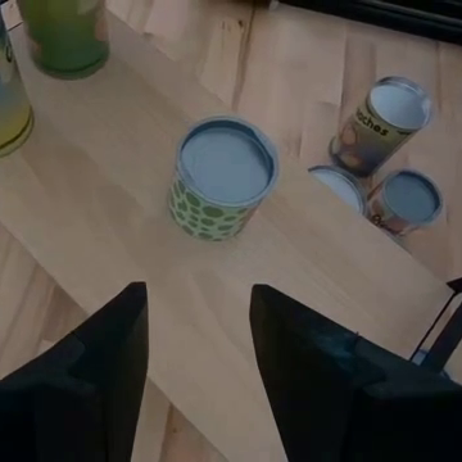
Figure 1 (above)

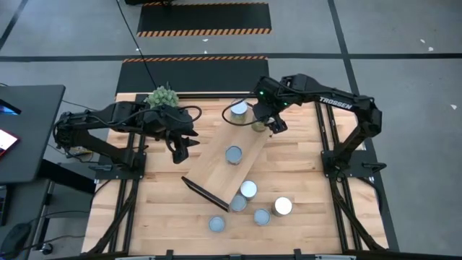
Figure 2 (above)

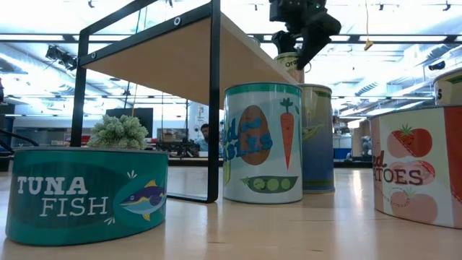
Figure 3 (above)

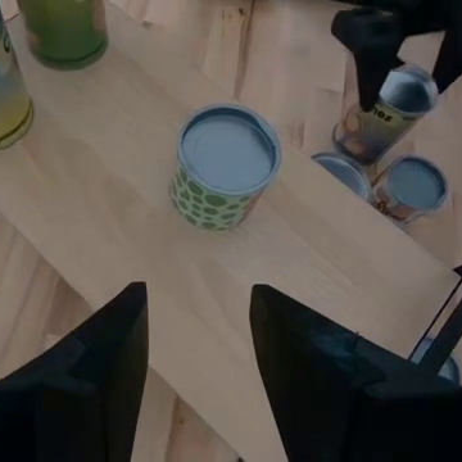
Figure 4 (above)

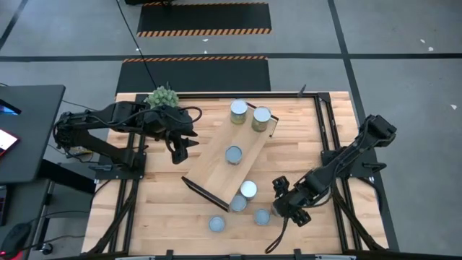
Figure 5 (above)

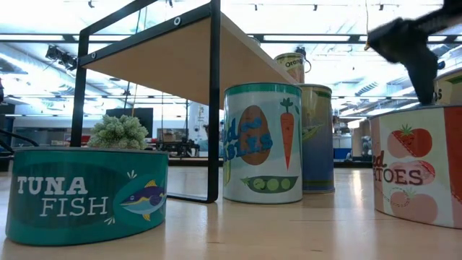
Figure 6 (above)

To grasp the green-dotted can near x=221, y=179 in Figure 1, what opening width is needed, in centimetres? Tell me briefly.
Maybe 5.9cm.
